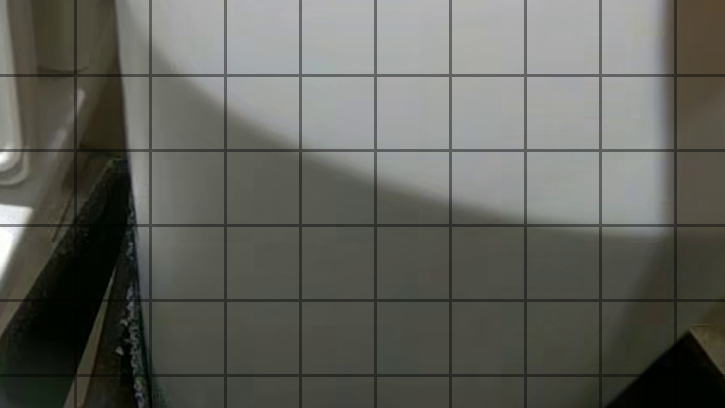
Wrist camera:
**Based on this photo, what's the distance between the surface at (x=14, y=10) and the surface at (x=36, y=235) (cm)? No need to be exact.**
16 centimeters

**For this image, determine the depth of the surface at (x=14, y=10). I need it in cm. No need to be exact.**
36 centimeters

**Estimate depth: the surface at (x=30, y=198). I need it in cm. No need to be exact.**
46 centimeters

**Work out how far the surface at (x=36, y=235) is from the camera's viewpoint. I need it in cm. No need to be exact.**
47 centimeters

